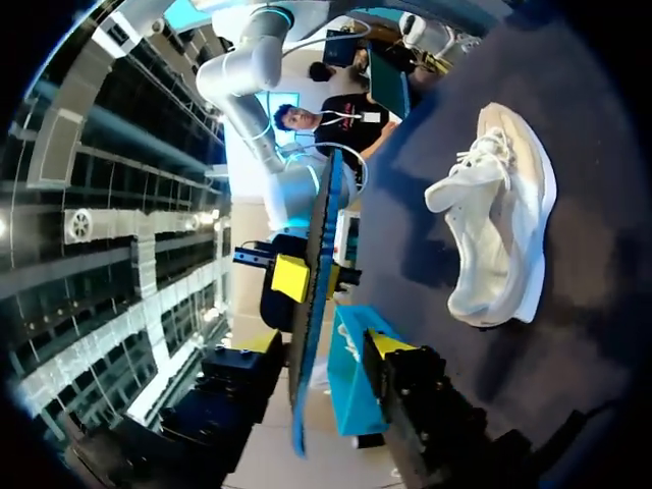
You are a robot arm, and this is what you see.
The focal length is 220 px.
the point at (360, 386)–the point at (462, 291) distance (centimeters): 34.9
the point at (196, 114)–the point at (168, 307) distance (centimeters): 542.4
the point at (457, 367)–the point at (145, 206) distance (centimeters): 576.5
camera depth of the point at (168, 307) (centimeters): 442.9
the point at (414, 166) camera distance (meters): 0.520
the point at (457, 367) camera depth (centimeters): 28.2
